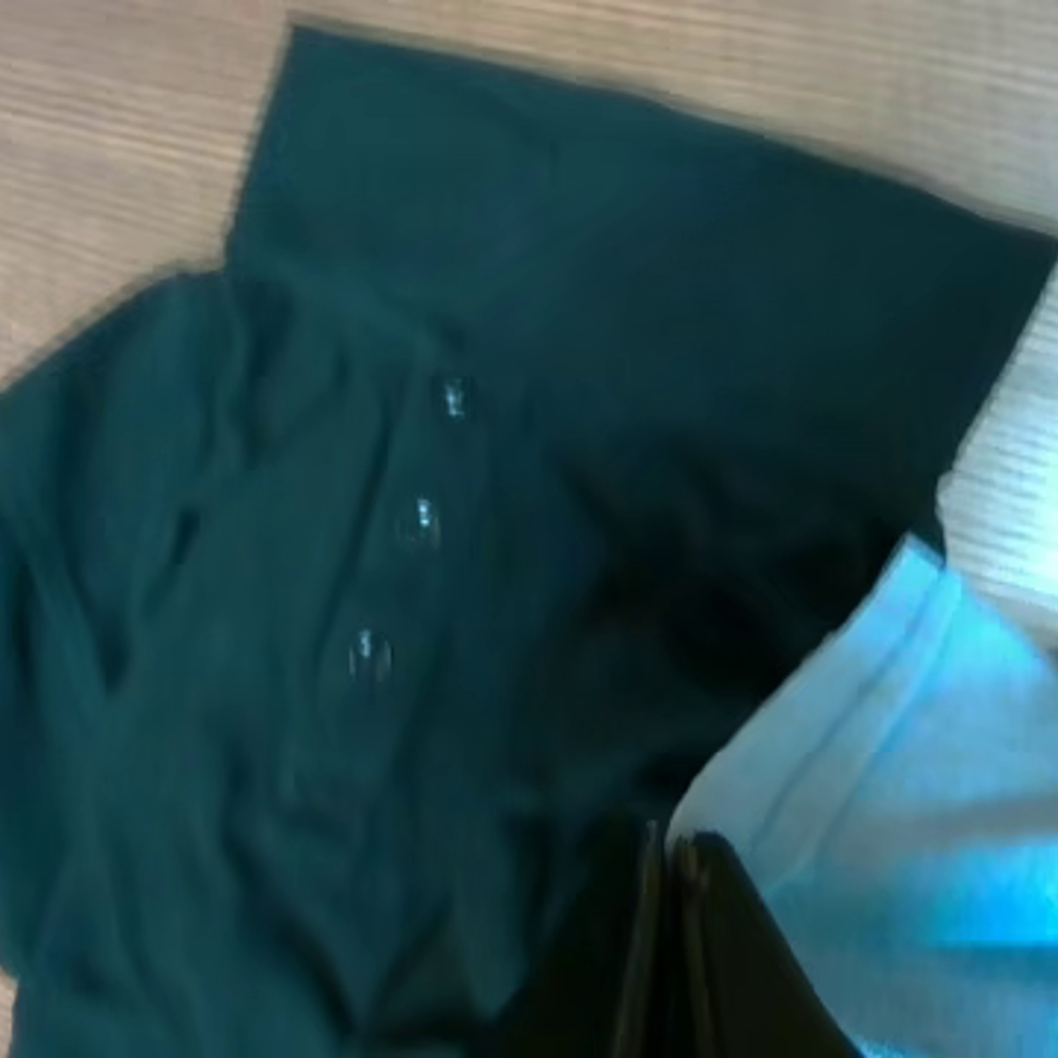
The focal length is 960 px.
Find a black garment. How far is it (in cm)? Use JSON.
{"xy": [386, 548], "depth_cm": 25.7}
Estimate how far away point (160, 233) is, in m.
0.275
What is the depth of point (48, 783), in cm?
28.0
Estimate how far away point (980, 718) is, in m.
0.233
